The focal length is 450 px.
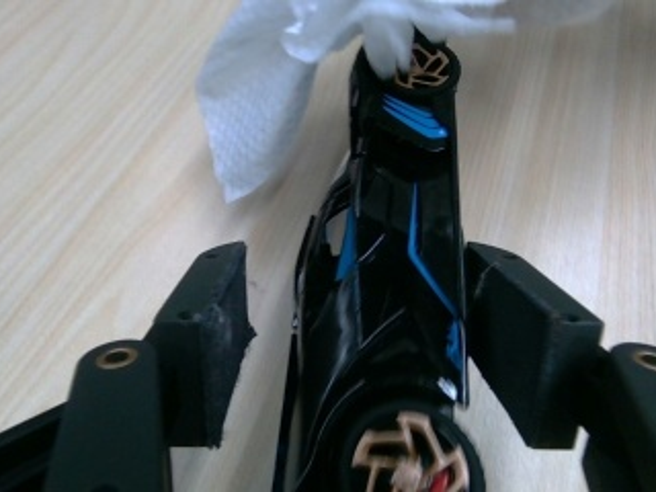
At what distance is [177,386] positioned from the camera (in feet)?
0.23

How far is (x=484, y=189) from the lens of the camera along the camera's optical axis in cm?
16.9

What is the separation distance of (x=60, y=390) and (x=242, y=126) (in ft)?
0.33

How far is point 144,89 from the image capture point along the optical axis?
20.8cm

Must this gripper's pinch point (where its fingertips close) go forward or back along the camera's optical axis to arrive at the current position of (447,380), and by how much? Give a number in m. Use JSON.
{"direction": "back", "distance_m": 0.040}

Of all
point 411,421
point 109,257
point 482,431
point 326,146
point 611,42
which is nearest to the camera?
point 411,421

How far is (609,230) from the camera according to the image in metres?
0.16

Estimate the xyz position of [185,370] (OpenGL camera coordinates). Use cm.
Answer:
(-2.3, -2.0, -7.1)

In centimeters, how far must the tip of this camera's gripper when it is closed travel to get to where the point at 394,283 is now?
3.1

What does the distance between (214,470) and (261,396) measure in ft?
0.08

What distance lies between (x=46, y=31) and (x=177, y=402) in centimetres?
25.4

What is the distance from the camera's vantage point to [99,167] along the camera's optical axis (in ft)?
0.60

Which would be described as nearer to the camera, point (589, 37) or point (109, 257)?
point (109, 257)

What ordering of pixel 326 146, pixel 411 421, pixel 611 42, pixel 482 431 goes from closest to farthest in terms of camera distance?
1. pixel 411 421
2. pixel 482 431
3. pixel 326 146
4. pixel 611 42

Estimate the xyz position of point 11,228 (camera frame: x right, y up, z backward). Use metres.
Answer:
(-0.124, 0.007, -0.170)

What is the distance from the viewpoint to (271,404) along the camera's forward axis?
13.2cm

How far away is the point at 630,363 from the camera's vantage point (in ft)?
0.21

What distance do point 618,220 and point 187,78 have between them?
0.625 ft

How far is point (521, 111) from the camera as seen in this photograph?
18.8cm

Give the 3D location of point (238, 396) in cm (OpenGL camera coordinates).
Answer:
(-2.7, -4.6, -13.4)

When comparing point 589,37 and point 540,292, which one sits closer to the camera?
point 540,292

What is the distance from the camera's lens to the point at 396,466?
0.07 meters

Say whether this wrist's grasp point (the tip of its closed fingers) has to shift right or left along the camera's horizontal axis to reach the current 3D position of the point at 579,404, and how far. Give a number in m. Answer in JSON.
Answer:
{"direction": "right", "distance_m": 0.033}

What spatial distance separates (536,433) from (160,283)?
124 millimetres

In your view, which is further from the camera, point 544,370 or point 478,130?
point 478,130

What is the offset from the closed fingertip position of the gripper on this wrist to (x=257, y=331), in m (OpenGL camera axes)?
(-0.029, -0.020, -0.030)
